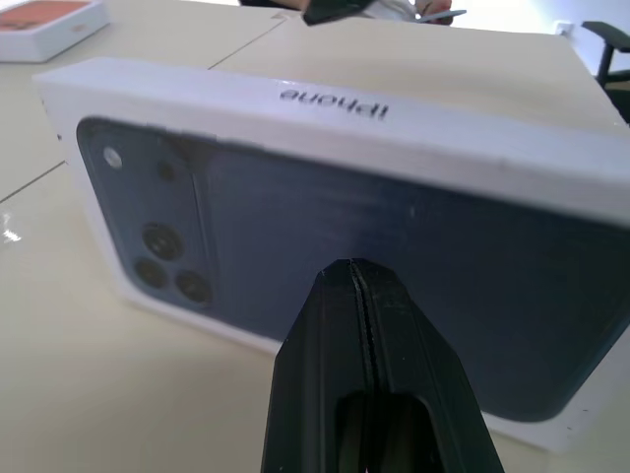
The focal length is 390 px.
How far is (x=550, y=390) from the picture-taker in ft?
0.338

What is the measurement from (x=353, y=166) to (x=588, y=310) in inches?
2.44

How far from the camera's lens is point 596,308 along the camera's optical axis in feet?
0.279

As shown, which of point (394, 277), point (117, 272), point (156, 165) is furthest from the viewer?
point (117, 272)

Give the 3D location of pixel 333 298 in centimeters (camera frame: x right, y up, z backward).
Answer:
(0.3, -1.1, -7.3)

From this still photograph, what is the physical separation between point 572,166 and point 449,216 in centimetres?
2.5

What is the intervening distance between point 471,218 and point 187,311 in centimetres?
11.5

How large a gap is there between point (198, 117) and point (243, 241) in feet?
0.125

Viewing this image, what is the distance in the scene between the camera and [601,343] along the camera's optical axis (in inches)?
3.51

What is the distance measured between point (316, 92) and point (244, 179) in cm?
3.0

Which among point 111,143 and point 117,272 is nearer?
point 111,143

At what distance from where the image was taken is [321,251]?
10.7 centimetres

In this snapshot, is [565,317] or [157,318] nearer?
[565,317]

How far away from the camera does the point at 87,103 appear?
107 millimetres

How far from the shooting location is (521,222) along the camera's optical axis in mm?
82

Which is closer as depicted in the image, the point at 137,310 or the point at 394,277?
the point at 394,277

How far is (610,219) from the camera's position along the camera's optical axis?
0.075m

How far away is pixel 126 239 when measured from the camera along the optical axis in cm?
13.9

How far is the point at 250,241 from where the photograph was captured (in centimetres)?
11.7

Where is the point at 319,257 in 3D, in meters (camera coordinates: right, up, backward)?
(0.001, -0.005, -0.108)

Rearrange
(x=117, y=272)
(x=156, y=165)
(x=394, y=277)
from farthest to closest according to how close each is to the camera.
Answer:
(x=117, y=272)
(x=156, y=165)
(x=394, y=277)

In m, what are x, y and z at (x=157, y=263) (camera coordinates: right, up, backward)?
(-0.058, -0.009, -0.141)

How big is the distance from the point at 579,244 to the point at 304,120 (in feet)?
0.212
